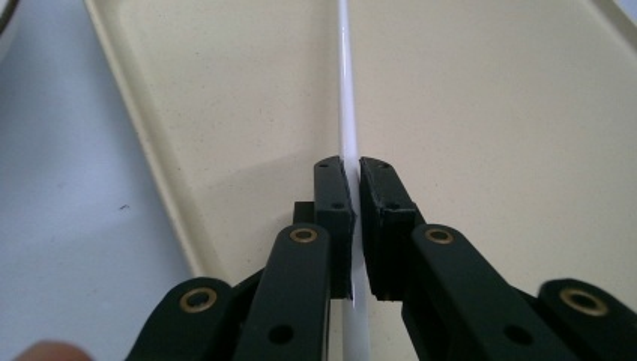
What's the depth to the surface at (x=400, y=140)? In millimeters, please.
148 mm
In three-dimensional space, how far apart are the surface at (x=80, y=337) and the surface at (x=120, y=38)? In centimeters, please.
10 cm
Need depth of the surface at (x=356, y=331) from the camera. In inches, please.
3 in
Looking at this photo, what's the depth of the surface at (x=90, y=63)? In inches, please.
5 in
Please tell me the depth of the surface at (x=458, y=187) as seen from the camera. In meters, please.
0.15 m
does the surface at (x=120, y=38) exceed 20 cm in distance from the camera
No
